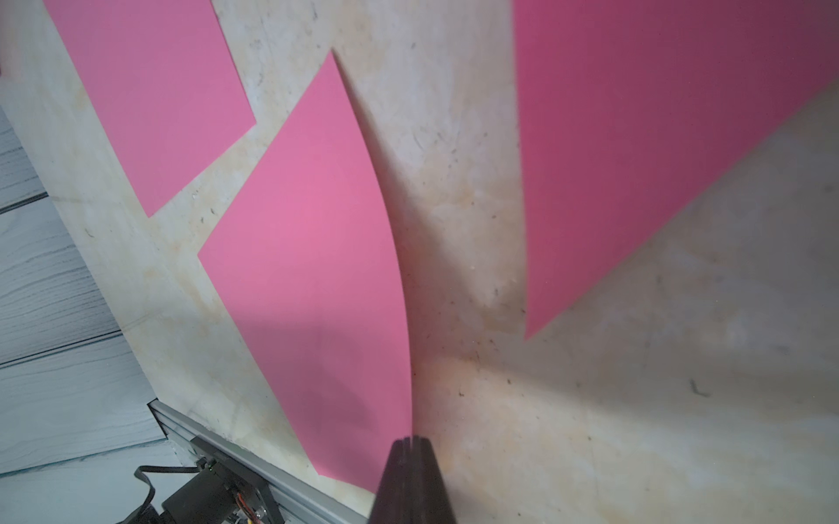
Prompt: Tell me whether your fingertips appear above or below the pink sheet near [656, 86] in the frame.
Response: Below

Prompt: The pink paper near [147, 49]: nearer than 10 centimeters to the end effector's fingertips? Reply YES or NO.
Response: NO

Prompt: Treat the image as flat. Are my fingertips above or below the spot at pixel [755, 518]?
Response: Above

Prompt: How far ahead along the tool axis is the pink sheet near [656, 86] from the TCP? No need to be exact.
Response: About 1 centimeter

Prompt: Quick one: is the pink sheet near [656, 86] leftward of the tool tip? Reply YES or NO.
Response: NO

